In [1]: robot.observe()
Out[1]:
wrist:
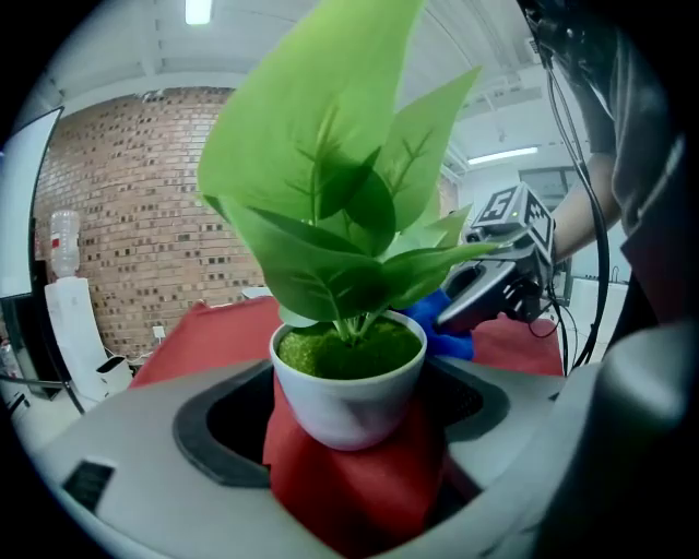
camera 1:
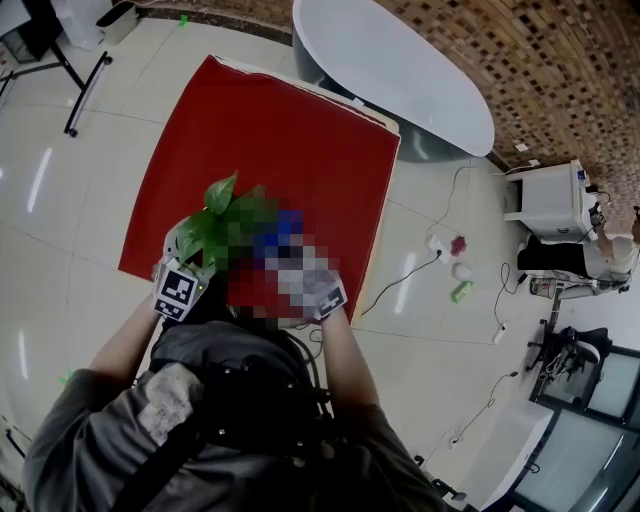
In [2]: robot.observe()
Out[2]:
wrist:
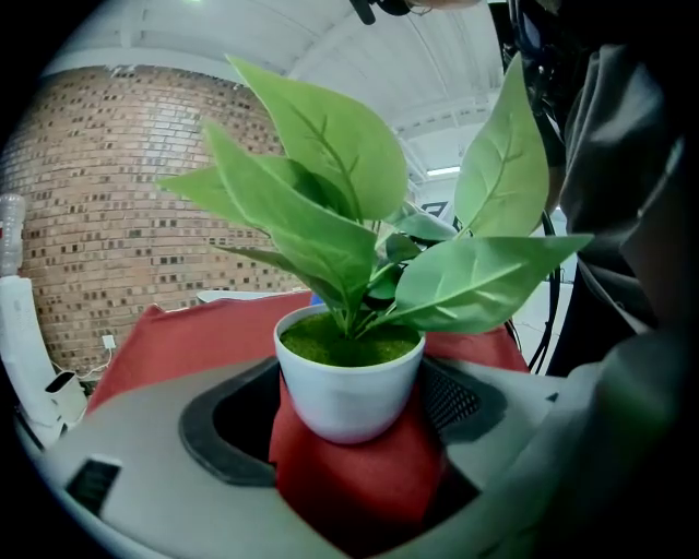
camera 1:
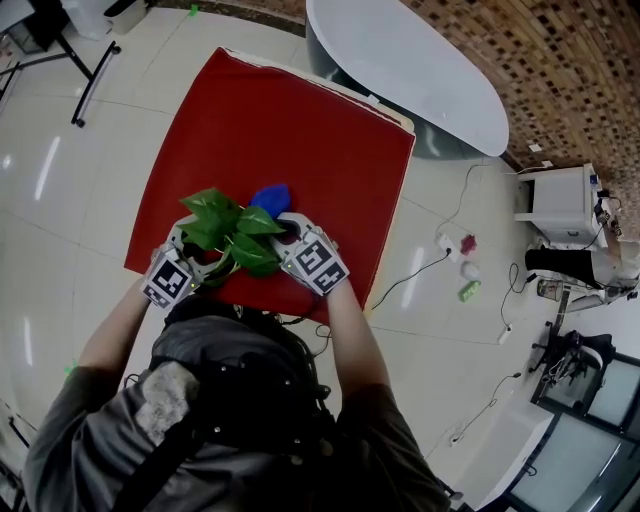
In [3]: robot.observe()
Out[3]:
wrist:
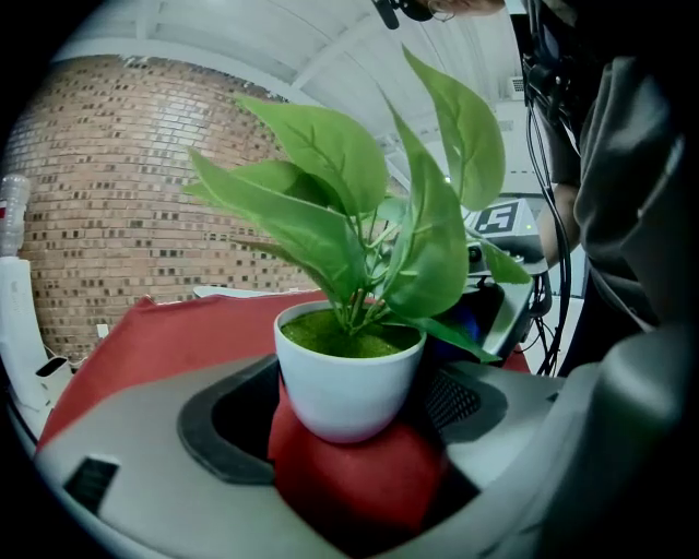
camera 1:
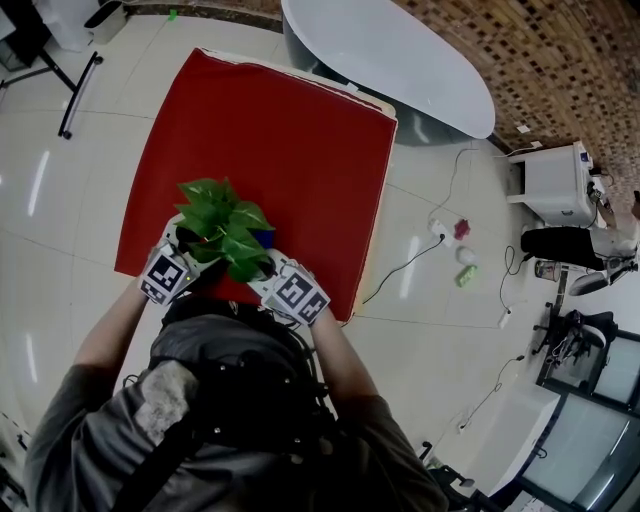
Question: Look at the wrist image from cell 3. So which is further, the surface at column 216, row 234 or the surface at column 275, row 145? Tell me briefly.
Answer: I think the surface at column 275, row 145.

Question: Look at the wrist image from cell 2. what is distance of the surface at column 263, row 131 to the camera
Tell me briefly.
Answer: The surface at column 263, row 131 sits about 50.2 in away.

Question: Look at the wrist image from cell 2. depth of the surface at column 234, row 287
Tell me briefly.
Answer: Estimated at 50.8 in.

